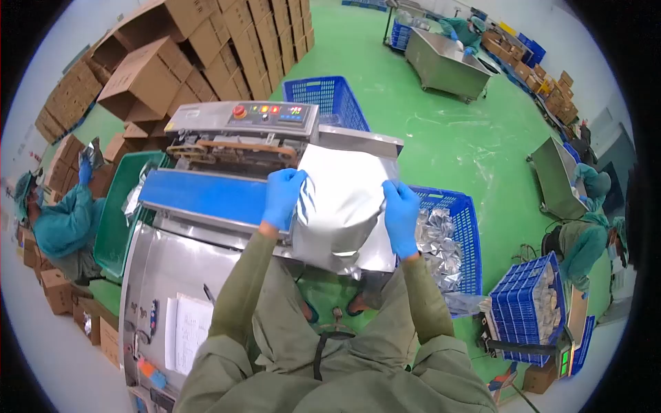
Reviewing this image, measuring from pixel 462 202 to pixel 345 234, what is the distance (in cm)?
85.9

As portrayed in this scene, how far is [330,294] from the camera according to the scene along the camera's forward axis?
3.548 ft

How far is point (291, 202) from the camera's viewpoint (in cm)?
42.4

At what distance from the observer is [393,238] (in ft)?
1.255

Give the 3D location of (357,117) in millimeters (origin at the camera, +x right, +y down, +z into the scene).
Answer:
(220, -561, 1109)

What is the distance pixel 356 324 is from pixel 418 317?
0.727 m

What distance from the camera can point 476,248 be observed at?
798 mm

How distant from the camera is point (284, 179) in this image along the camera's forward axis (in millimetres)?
429

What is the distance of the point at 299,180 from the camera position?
0.443 meters

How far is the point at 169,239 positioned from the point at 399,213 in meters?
0.829

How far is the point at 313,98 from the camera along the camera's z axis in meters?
1.303

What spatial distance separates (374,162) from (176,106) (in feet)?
2.743

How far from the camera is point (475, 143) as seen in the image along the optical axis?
1446mm

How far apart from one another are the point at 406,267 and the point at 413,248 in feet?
0.130

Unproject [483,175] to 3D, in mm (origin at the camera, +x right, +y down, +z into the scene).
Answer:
(1362, -333, 1341)

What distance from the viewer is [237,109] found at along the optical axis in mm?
536

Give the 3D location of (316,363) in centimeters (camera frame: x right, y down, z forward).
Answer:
(-0.6, 40.5, 47.6)
